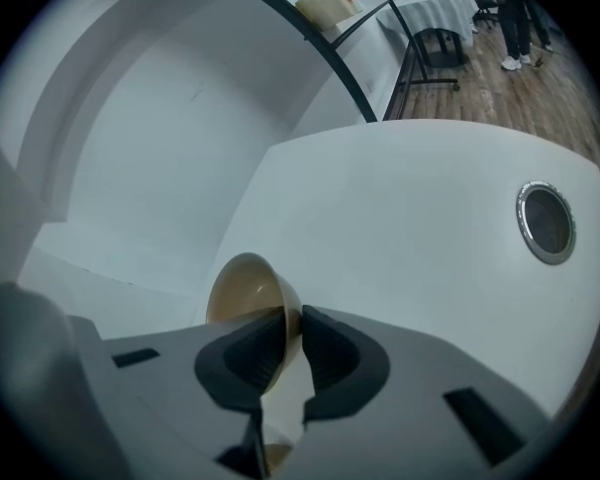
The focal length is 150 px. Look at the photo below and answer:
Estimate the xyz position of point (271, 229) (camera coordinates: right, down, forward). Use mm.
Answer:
(-49, -19, 255)

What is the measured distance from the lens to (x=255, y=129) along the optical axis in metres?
0.482

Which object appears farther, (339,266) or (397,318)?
(339,266)

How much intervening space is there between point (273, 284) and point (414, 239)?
133 mm

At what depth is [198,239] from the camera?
0.516 meters

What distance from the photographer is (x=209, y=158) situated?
43.3 centimetres

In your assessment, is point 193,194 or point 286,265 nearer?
point 286,265

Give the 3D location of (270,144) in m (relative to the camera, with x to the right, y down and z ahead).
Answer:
(-0.119, -0.396, 0.543)

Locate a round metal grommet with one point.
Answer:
(546, 222)

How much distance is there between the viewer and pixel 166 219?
416 mm

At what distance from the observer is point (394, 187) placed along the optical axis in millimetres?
133

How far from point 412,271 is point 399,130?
167 millimetres

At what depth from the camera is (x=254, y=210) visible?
319 millimetres

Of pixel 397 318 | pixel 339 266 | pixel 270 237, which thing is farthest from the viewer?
pixel 270 237

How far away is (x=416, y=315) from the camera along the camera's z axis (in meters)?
0.094

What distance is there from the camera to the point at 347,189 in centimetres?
17.2

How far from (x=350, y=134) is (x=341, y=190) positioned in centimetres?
10.3

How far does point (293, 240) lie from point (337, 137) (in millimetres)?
181
